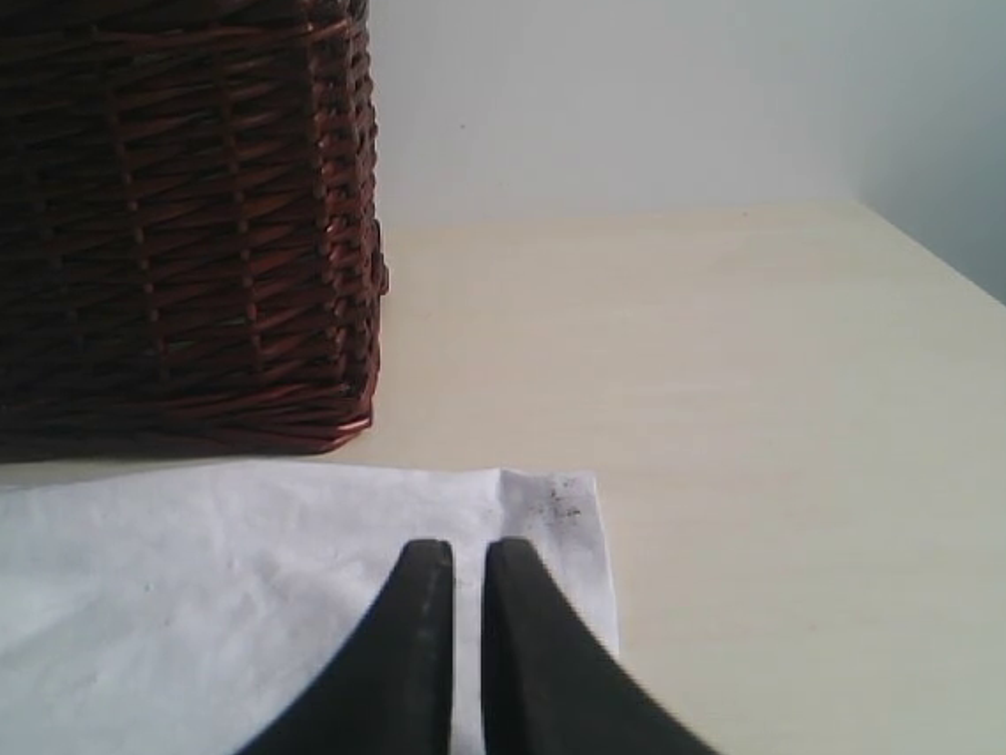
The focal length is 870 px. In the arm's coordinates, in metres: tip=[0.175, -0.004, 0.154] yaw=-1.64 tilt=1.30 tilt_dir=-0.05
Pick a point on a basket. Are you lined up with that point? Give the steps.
Basket: pixel (133, 202)
Where the gripper would land, going straight down: below the image
Error right in the image ≈ -0.143 m
Error up in the image ≈ 0.267 m
Image right, in the arm's axes = (cos(yaw), sin(yaw)) = (cos(-1.64), sin(-1.64)) = (-0.069, -0.998)
Image up, in the arm's axes = (-sin(yaw), cos(yaw)) = (0.998, -0.069)
Move = error right × image right + error up × image up = -0.143 × (-0.069, -0.998) + 0.267 × (0.998, -0.069) = (0.276, 0.124) m
Goal = tip + move = (0.175, -0.004) + (0.276, 0.124) = (0.451, 0.120) m
Distance to move = √(0.276² + 0.124²) = 0.303 m
Lined up (within 0.02 m)? 0.303 ≥ 0.02, so no
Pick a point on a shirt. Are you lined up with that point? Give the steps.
Shirt: pixel (168, 589)
Where the gripper would land, going straight down: below the image
Error right in the image ≈ -0.127 m
Error up in the image ≈ 0.165 m
Image right, in the arm's axes = (cos(yaw), sin(yaw)) = (cos(-1.64), sin(-1.64)) = (-0.069, -0.998)
Image up, in the arm's axes = (-sin(yaw), cos(yaw)) = (0.998, -0.069)
Move = error right × image right + error up × image up = -0.127 × (-0.069, -0.998) + 0.165 × (0.998, -0.069) = (0.173, 0.115) m
Goal = tip + move = (0.175, -0.004) + (0.173, 0.115) = (0.348, 0.111) m
Distance to move = √(0.173² + 0.115²) = 0.208 m
Lined up (within 0.02 m)? 0.208 ≥ 0.02, so no
